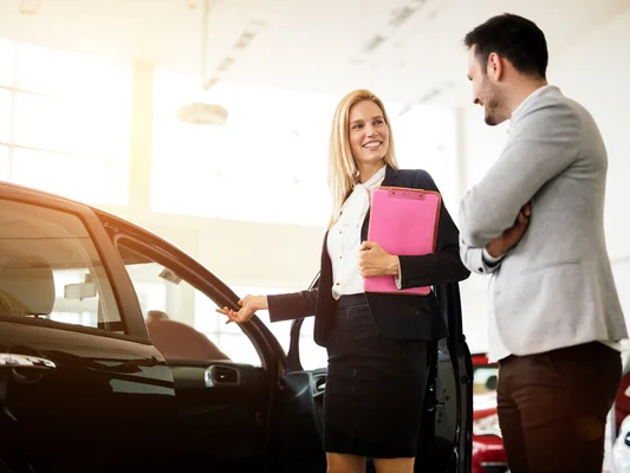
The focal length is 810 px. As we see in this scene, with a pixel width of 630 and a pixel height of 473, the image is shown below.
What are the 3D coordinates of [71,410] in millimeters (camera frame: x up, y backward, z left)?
(-349, -1617, 488)

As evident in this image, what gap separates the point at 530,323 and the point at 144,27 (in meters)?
10.1

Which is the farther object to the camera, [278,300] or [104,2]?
[104,2]

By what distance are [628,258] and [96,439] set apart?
33.0ft

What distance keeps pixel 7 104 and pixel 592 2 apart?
321 inches

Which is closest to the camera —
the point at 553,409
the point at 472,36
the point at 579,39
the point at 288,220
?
the point at 553,409

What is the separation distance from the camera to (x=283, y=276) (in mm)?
13454

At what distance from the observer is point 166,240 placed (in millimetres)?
2234

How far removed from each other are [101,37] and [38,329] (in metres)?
10.1

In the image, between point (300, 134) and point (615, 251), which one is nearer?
point (615, 251)

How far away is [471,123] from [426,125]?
107 centimetres

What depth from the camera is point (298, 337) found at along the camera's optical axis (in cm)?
248

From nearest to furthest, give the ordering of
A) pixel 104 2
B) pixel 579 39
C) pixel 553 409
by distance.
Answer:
pixel 553 409 < pixel 104 2 < pixel 579 39

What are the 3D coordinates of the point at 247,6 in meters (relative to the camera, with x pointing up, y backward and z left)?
(2.79, -9.82, 0.82)

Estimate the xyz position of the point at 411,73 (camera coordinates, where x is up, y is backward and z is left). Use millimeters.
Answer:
(2496, -12470, -1488)

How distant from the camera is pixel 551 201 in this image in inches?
52.1

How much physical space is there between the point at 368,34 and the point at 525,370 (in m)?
9.87

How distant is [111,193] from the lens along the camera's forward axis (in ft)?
40.4

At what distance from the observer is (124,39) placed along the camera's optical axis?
1110 cm

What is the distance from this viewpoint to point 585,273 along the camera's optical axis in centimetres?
129

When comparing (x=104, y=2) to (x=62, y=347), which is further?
(x=104, y=2)

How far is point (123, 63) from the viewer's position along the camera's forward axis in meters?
12.0

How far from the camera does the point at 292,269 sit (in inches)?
535
